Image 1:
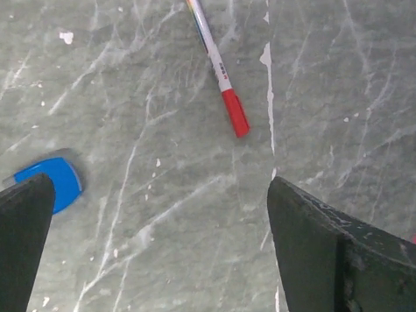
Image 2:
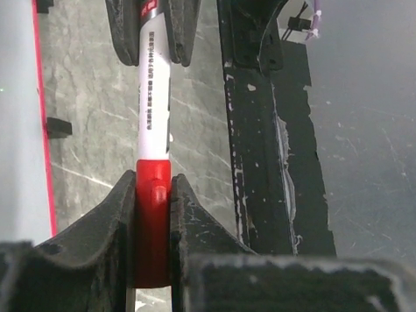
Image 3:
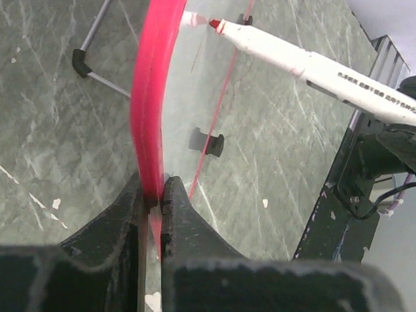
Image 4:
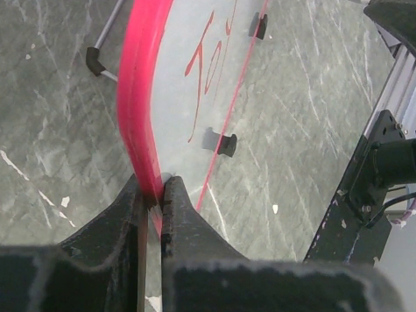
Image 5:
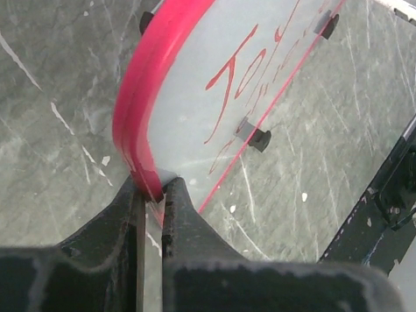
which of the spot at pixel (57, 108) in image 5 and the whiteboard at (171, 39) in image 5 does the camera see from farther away spot at pixel (57, 108) in image 5
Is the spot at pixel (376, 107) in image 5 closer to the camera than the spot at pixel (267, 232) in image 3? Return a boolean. false
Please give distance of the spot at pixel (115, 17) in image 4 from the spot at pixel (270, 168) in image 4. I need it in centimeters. 24.0
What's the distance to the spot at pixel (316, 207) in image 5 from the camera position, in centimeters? 46.1
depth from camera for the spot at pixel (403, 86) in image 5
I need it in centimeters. 58.9
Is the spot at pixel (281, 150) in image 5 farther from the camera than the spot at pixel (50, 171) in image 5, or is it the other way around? spot at pixel (281, 150) in image 5
